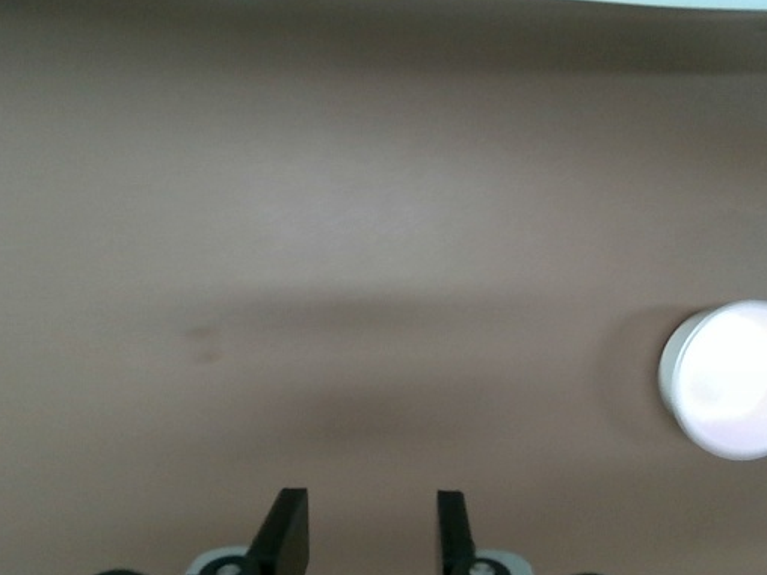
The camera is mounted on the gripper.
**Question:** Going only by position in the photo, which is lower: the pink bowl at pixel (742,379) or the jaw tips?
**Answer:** the jaw tips

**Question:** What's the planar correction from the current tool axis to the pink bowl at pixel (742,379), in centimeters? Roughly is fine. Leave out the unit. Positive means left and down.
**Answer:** (-29, 3)

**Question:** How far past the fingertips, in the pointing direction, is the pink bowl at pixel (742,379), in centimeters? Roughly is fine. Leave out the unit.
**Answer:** 33

